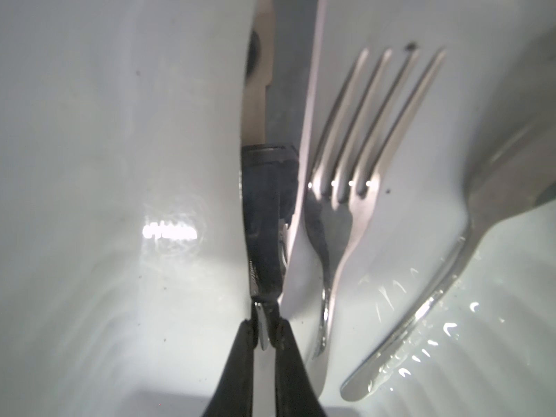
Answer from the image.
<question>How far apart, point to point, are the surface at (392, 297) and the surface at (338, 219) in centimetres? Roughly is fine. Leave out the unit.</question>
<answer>5</answer>
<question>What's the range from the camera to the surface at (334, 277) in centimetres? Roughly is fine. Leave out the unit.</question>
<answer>9</answer>
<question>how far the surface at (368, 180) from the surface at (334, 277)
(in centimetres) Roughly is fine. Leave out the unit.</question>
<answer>4</answer>
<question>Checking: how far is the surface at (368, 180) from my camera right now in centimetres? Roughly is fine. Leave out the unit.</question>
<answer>7</answer>
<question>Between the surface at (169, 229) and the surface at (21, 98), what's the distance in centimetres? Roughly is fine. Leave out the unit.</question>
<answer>5</answer>
